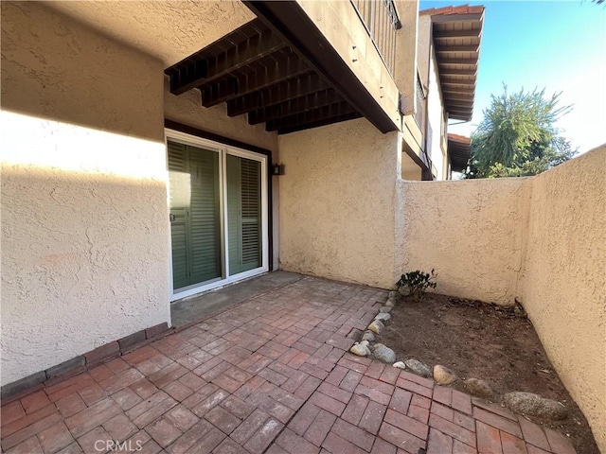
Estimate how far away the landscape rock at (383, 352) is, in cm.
248.5
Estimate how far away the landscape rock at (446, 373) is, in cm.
215.8
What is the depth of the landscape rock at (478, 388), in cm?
200.6
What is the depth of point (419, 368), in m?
2.284
